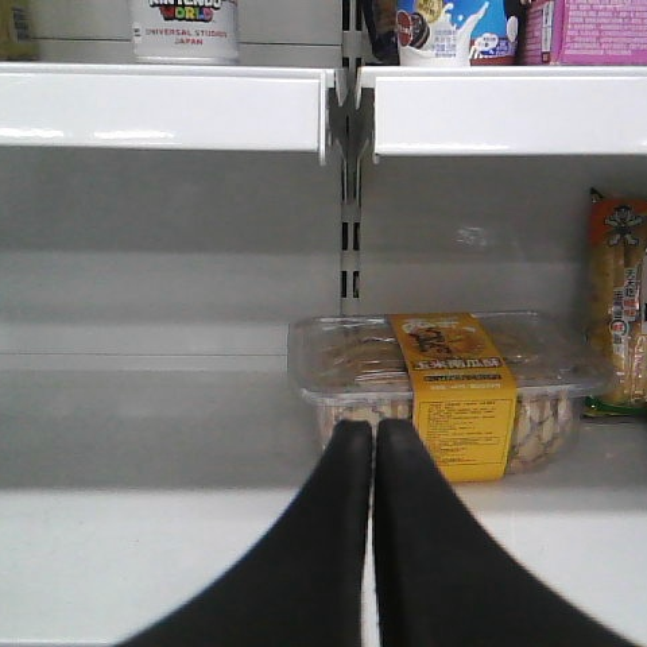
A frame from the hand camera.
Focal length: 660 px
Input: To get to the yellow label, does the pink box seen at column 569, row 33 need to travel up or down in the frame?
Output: down
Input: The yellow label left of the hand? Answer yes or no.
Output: no
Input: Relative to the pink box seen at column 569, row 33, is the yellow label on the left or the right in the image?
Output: left
